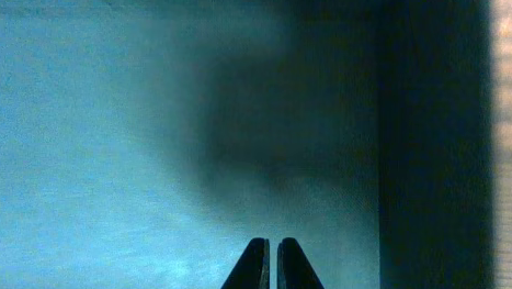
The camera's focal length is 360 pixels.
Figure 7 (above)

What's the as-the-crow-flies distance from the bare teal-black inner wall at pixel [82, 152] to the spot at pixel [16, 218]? approx 4.0 cm
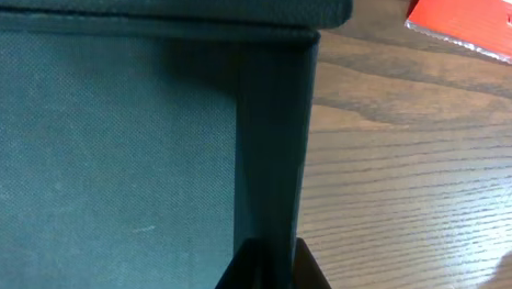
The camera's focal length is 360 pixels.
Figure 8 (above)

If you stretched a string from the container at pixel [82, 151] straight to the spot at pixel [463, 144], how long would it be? It's about 16.9 cm.
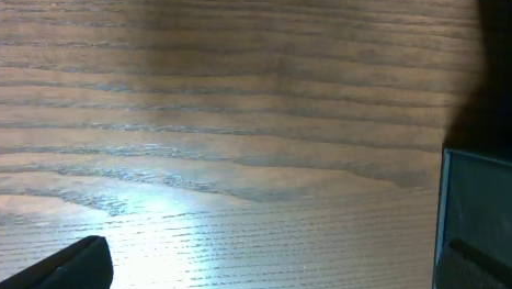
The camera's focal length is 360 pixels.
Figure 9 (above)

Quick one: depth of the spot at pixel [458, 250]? It's 8.5 cm away.
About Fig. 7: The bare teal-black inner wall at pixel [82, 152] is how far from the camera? It's about 15.7 cm away.
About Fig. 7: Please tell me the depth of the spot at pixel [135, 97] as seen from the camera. About 15.6 cm.
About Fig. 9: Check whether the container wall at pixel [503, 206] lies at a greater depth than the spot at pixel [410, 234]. No.
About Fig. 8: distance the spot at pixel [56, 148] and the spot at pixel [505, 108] The distance is about 20.0 cm.
